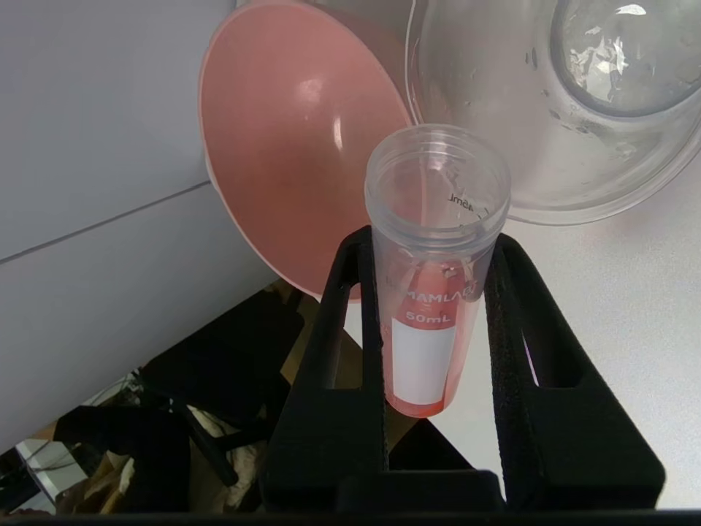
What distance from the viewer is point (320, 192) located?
0.303m

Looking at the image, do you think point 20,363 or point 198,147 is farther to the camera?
point 20,363

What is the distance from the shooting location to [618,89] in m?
0.191

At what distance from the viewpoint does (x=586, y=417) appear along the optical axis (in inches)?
2.74

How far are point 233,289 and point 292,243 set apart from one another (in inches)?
17.33

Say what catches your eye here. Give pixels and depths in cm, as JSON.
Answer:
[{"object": "container", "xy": [575, 102], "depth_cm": 20.5}, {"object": "pink bowl", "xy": [293, 146], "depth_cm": 29.4}]

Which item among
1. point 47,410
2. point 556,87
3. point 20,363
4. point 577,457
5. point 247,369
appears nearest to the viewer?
point 577,457

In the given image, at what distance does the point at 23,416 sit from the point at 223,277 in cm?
25.6

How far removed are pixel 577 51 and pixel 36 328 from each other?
456 millimetres

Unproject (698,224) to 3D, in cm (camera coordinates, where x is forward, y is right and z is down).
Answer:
(19.5, 15.5, -1.7)

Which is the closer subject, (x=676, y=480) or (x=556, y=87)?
(x=556, y=87)

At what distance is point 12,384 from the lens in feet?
1.514

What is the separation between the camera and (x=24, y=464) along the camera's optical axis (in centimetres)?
233.0

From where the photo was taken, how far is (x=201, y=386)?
1013 mm

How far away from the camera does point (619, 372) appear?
0.831ft

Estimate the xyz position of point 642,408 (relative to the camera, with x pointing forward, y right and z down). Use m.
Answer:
(0.254, 0.167, 0.083)

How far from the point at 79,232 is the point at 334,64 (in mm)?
244

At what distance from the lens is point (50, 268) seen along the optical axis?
381 millimetres
